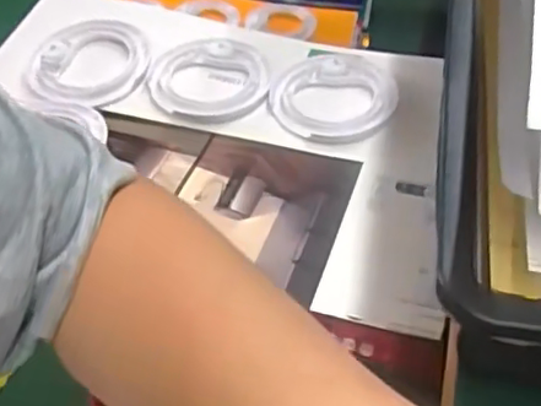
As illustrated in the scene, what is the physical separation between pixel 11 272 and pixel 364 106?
0.509m

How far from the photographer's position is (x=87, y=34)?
0.822 meters

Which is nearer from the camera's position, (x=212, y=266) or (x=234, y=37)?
(x=212, y=266)

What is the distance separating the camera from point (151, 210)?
0.323 meters

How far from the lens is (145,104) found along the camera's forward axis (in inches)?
30.45

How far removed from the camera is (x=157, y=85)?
30.52 inches

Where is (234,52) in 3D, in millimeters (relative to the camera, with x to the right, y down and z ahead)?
(-39, -167, 790)

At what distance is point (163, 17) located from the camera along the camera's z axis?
2.802 feet

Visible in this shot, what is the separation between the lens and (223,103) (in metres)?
0.752

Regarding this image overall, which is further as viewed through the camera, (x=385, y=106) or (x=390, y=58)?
(x=390, y=58)

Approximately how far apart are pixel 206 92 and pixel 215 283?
549 mm

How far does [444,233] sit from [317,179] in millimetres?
363

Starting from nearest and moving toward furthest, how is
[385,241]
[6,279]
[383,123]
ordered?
[6,279] < [385,241] < [383,123]

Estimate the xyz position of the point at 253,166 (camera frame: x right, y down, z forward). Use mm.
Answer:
(-17, -36, 700)

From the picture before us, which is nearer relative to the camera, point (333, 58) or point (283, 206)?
point (283, 206)

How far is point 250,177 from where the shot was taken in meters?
0.692

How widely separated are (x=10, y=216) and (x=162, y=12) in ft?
2.041

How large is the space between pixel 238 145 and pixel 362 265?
18.9 cm

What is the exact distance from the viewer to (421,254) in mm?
622

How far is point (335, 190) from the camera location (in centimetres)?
68.2

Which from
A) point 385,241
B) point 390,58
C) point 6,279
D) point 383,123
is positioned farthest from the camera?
point 390,58

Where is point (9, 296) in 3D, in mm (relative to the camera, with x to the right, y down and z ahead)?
(-103, 37, 293)

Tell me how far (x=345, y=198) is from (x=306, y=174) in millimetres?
52
